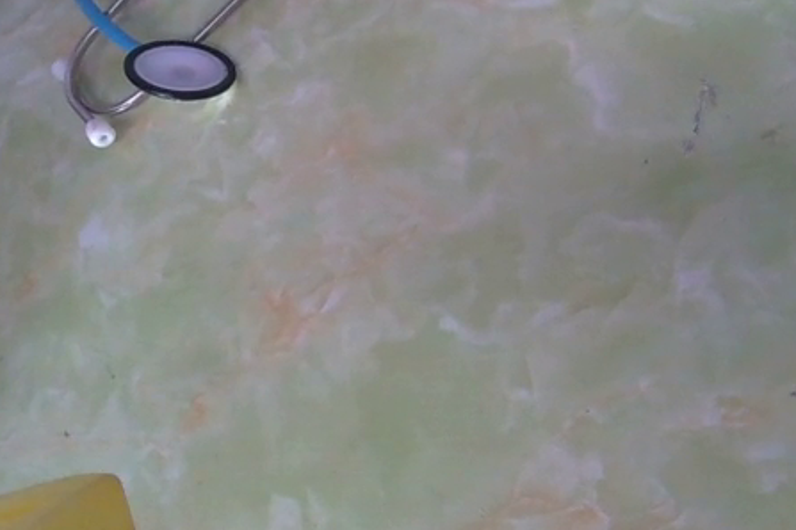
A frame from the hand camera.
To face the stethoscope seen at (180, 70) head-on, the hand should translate 12.2 cm left and 0.9 cm up.
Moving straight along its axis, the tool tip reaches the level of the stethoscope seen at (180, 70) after 23.4 cm.
